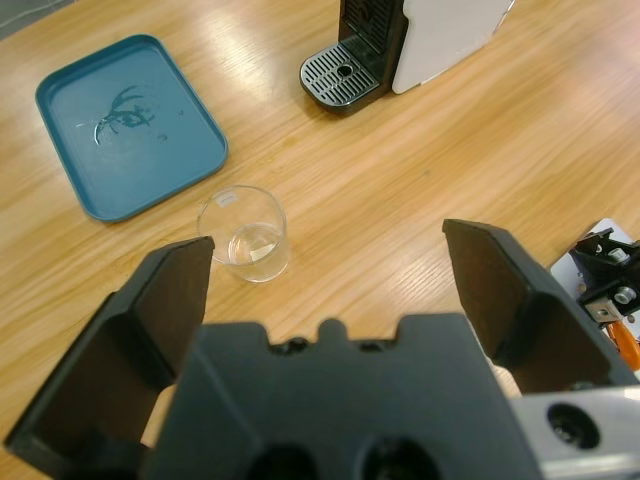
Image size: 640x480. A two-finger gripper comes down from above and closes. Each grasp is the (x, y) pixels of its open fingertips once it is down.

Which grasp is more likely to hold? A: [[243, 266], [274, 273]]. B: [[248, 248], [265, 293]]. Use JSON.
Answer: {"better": "B", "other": "finger_hits_object"}

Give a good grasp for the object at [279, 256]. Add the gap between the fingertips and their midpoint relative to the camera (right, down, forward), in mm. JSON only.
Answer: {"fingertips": [[258, 253], [272, 280]], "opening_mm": 31, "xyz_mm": [-61, 7, 293]}

